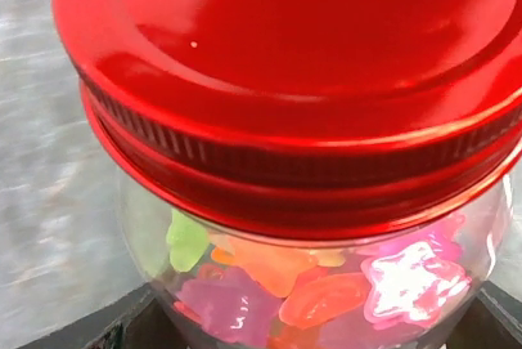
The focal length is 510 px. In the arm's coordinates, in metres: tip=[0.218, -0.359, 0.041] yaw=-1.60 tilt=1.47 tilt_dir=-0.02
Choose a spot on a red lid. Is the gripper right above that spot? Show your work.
Red lid: at (313, 70)
Spot straight below the gripper: (319, 273)
Error right in the image ≈ 0.008 m
Error up in the image ≈ -0.028 m (measured in the arm's xy plane; from this camera angle, the point appears above the landing spot)
Image right, in the arm's axes = (cos(yaw), sin(yaw)) = (cos(-1.60), sin(-1.60)) = (-0.029, -1.000)
Image up, in the arm's axes = (-sin(yaw), cos(yaw)) = (1.000, -0.029)
Move = error right · image right + error up · image up = 0.008 · (-0.029, -1.000) + (-0.028) · (1.000, -0.029) = (-0.028, -0.007) m
New position = tip + move = (0.218, -0.359) + (-0.028, -0.007) = (0.190, -0.366) m
Length of the move = √((-0.028)² + (-0.007)²) = 0.029 m
Lined up (within 0.02 m)? 0.029 ≥ 0.02, so no
